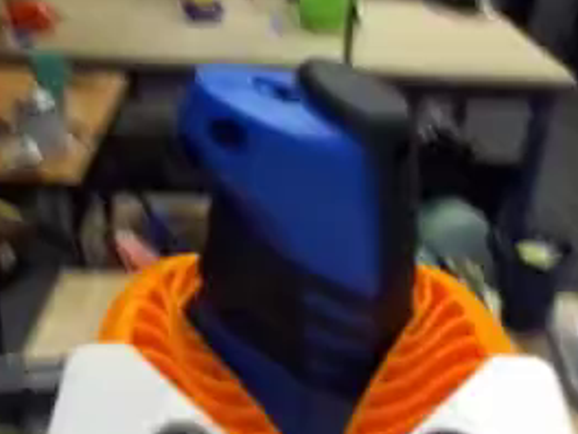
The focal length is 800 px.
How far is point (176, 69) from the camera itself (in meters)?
1.985

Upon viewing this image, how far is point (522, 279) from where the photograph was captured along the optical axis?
881mm

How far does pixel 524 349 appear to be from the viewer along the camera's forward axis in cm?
88.7

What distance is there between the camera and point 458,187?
2.031m

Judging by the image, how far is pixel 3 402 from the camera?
307mm
